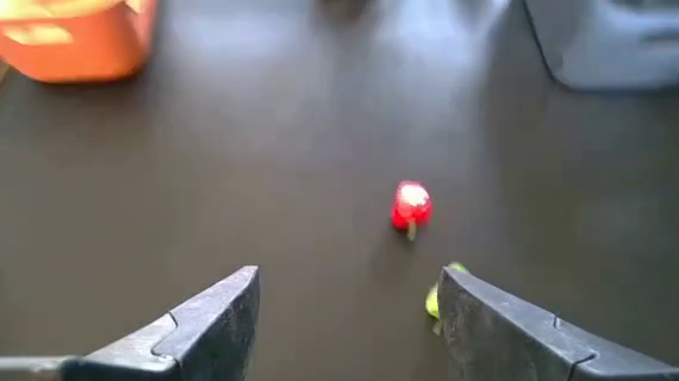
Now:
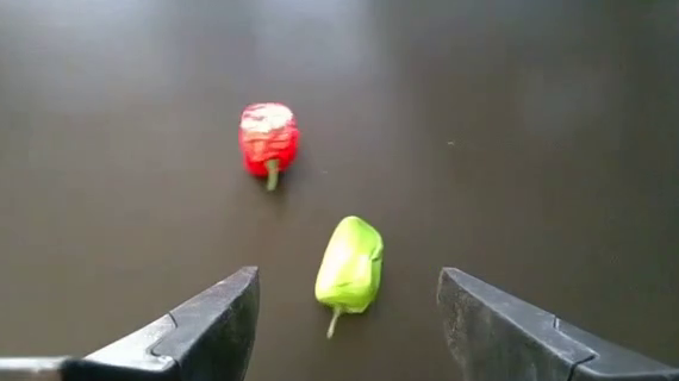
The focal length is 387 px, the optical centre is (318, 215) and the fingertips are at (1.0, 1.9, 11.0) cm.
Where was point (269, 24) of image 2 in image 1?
[417, 128]
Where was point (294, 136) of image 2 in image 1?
[429, 207]
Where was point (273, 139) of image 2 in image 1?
[417, 208]
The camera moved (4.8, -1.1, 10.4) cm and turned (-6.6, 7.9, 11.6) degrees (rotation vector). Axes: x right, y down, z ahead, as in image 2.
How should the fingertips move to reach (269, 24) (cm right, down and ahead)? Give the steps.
In image 1: (417, 128)
Lens distortion: small
Without the rotation = (417, 128) rotated by (6.6, -7.9, -11.6) degrees = (340, 69)
Disparity in x = 340 - 269 = 71 px
Pixels from centre = 340 - 318 = 22 px
Depth = (focal length × move right - pixels from centre × move ahead) / disparity = (387 × 4.8 - 22 × 10.4) / 71 = (1857.6 - 228.8) / 71 = 1628.8 / 71 = 22.9 cm
Right of the camera = (x - centre x) × depth / focal length = (269 - 318) × 22.9 / 387 = -2.9 cm
Down from the camera = (y - centre y) × depth / focal length = (24 - 215) × 22.9 / 387 = -11.3 cm
Offset = (right, down, depth) - fingertips = (-2.9, -11.3, 22.9) - (1.0, 1.9, 11.0) = (-3.9, -13.2, 11.9) cm
Between the fingers? no
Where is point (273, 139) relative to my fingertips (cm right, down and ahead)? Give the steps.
In image 1: (417, 208)
Lens distortion: small
Without the rotation = (417, 208) rotated by (6.6, -7.9, -11.6) degrees = (355, 150)
Disparity in x = 355 - 273 = 82 px
Pixels from centre = 355 - 318 = 37 px
Depth = (focal length × move right - pixels from centre × move ahead) / disparity = (387 × 4.8 - 37 × 10.4) / 82 = (1857.6 - 384.8) / 82 = 1472.8 / 82 = 18.0 cm
Right of the camera = (x - centre x) × depth / focal length = (273 - 318) × 18.0 / 387 = -2.1 cm
Down from the camera = (y - centre y) × depth / focal length = (139 - 215) × 18.0 / 387 = -3.5 cm
Offset = (right, down, depth) - fingertips = (-2.1, -3.5, 18.0) - (1.0, 1.9, 11.0) = (-3.1, -5.4, 7.0) cm
Between the fingers? no
